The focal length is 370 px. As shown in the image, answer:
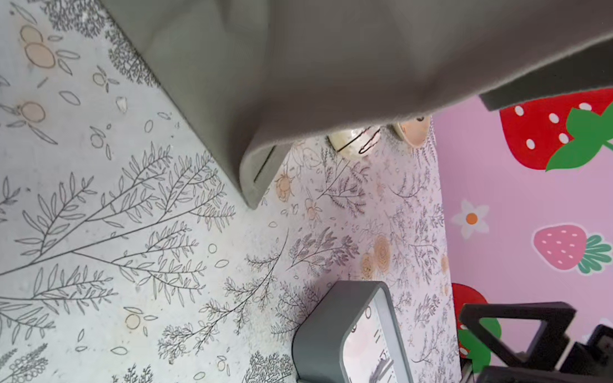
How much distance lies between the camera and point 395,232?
43.9 cm

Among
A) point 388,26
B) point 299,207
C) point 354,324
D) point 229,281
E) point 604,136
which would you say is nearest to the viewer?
point 388,26

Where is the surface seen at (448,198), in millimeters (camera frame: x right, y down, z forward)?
(241, 16, 651)

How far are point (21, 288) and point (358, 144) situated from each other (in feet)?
0.884

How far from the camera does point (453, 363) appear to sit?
21.80 inches

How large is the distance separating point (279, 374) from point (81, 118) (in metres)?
0.193

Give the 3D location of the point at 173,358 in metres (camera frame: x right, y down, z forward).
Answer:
(-0.072, 0.085, 0.190)

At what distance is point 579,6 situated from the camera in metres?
0.132

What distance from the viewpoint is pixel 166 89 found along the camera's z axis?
0.210 metres

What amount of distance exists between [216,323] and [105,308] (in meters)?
0.068

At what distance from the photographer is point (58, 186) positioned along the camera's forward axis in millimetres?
161

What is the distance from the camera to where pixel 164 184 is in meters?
0.203

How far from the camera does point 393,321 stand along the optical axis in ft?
1.050

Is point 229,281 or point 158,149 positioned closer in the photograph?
point 158,149

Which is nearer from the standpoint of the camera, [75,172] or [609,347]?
[75,172]

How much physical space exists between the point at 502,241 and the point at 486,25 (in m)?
0.546

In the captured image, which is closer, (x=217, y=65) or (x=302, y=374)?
(x=217, y=65)

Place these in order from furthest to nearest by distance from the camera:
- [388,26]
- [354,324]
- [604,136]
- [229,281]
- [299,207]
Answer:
[604,136], [299,207], [354,324], [229,281], [388,26]

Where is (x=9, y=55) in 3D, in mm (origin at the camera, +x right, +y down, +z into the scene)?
(-122, -51, 157)

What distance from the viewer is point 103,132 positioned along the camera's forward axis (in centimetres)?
18.2

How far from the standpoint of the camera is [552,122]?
0.567 m

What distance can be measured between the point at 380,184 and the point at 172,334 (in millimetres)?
288

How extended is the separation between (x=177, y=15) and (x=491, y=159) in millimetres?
548
